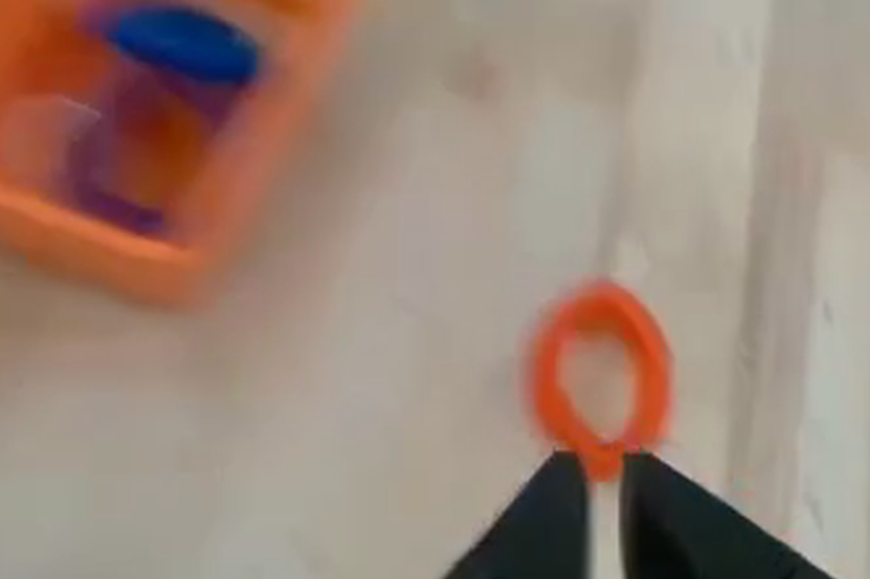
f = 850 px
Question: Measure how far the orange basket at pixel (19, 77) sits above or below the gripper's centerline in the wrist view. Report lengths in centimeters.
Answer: up: 4.2 cm

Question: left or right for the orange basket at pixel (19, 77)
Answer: left

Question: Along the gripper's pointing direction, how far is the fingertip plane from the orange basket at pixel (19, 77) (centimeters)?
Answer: 16.3 cm

